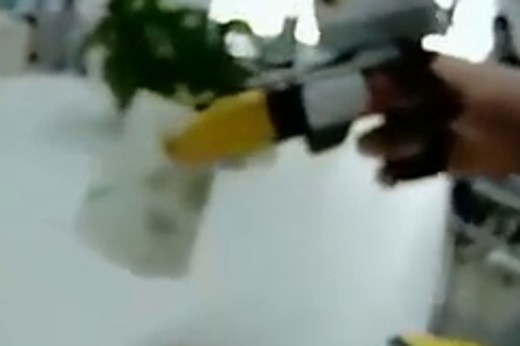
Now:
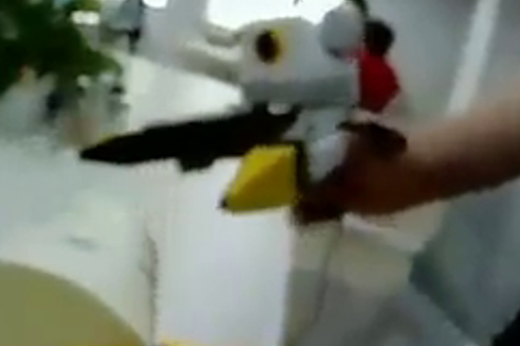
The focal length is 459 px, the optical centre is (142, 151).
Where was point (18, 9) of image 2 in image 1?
[170, 27]
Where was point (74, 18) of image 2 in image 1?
[227, 39]
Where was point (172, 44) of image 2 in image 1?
hidden
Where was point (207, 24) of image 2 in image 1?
hidden
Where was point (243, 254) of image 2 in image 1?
[389, 272]
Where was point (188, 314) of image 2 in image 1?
[328, 324]
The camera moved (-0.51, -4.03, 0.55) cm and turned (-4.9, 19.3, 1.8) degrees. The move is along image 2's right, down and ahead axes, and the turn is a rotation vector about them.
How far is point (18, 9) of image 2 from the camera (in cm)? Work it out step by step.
Match in image 1: (170, 27)
Lens distortion: too large to triangulate
Depth by eye ≈ 76.6 cm
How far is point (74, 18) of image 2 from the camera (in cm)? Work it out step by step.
Match in image 1: (227, 39)
Lens distortion: small
With the camera's turn undone = (227, 39) rotated by (4.9, -19.3, -1.8) degrees = (67, -4)
Parallax in y = -4 - 18 = -22 px
Pixels from centre = -4 - 151 = -155 px
Depth = (focal length * move down - pixels from centre * move ahead) / parallax = (459 * (-4.03) - (-155) * 0.55) / (-22) = (-1849.77 - (-85.25)) / (-22) = -1764.52 / (-22) = 80.2 cm
